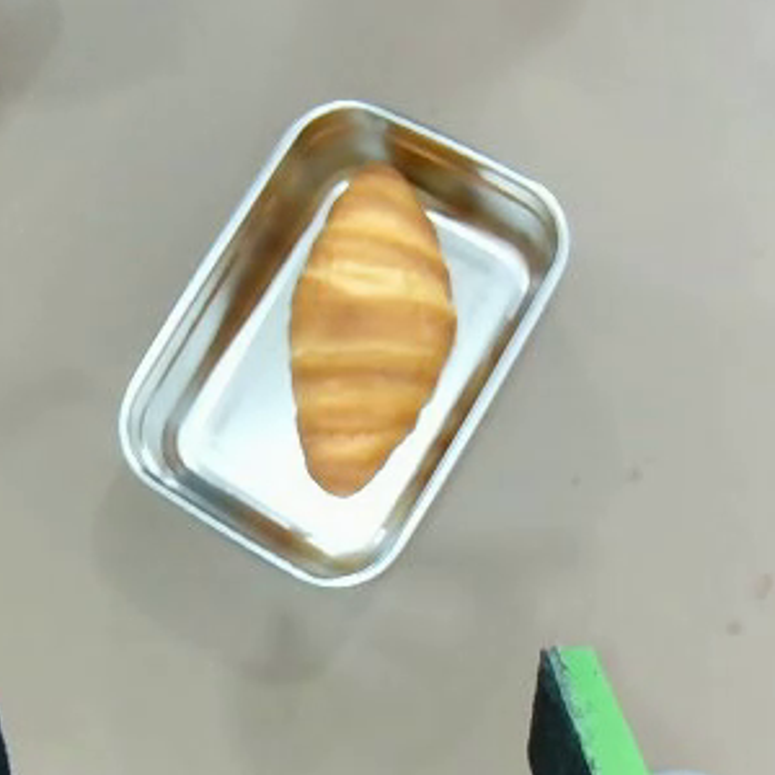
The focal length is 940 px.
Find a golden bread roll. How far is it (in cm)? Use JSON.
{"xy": [373, 319], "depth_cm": 37.2}
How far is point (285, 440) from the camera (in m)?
0.42
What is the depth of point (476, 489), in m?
0.41
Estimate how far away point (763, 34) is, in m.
0.40
